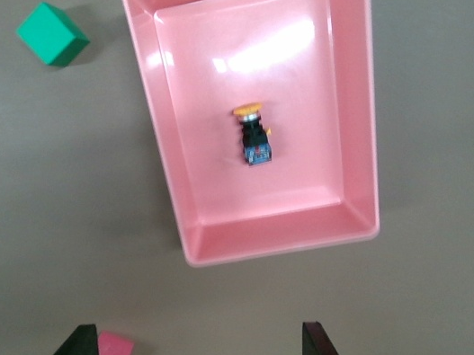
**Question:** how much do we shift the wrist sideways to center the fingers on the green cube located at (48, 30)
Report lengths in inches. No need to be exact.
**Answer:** left: 7 in

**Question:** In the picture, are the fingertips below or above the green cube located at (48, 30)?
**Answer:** below

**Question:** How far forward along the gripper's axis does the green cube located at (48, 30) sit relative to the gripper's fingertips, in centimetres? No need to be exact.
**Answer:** roughly 26 cm

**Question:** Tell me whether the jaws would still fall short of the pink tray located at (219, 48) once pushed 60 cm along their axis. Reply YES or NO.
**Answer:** NO

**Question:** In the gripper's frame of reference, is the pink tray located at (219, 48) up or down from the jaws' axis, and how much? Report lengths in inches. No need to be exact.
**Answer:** up: 9 in

